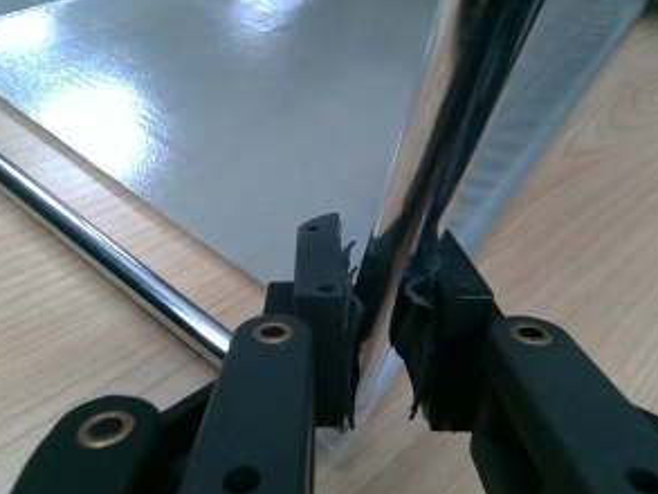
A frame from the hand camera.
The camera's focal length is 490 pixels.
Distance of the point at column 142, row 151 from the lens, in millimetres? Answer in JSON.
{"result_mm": 190}
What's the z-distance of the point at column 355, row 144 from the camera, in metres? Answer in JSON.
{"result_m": 0.216}
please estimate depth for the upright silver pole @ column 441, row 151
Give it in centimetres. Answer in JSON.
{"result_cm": 7.4}
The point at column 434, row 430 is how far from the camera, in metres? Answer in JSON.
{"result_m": 0.085}
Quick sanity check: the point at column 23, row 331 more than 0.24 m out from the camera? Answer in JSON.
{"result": false}
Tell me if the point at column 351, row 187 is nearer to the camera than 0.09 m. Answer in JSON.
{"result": false}
